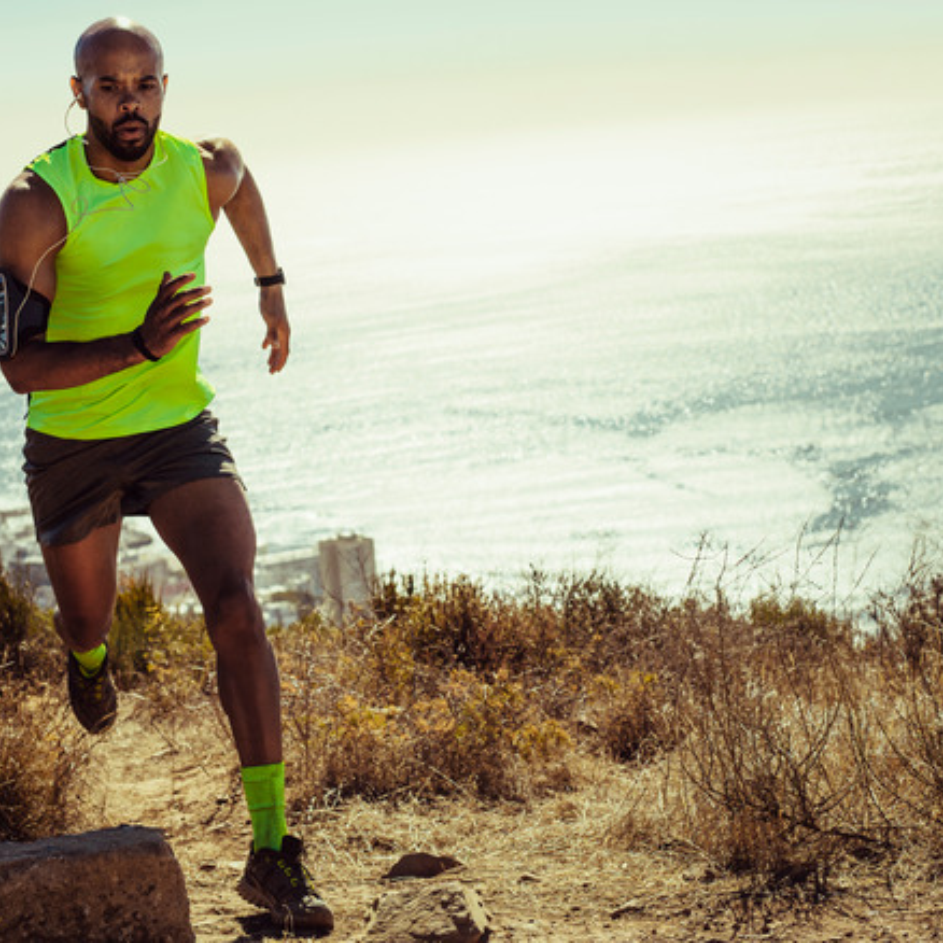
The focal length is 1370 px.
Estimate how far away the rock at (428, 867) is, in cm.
390.8
